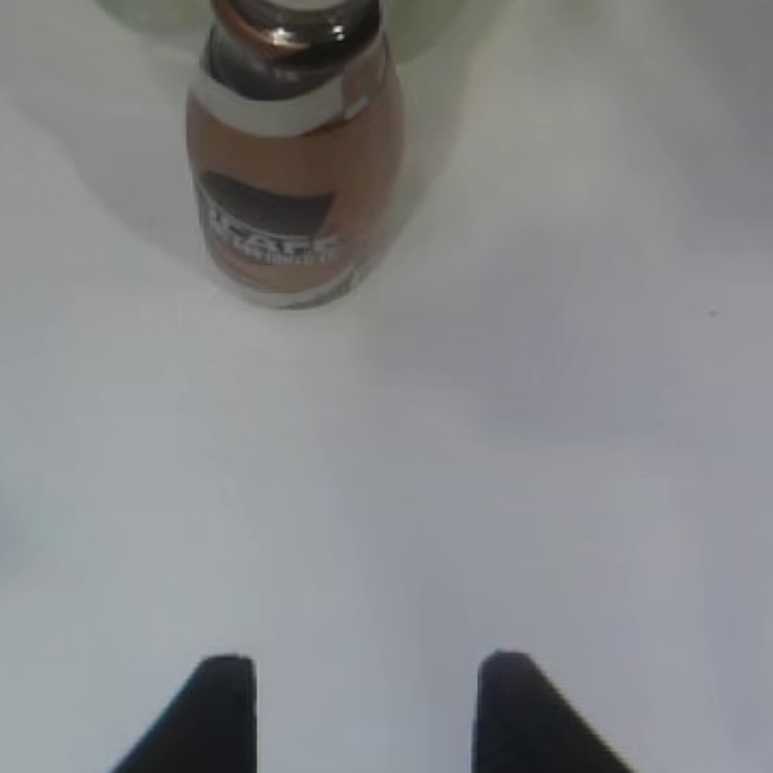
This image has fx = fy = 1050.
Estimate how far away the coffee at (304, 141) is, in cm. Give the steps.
Real size: about 5.5 cm
Opposite edges: (187, 141), (403, 141)
Apparent size = 403 - 187 = 216 px
Depth = focal length * real size / apparent size = 1050 * 5.5 / 216 = 26.7 cm
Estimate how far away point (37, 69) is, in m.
0.35
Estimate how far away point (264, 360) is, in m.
0.34
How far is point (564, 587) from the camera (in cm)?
33.5
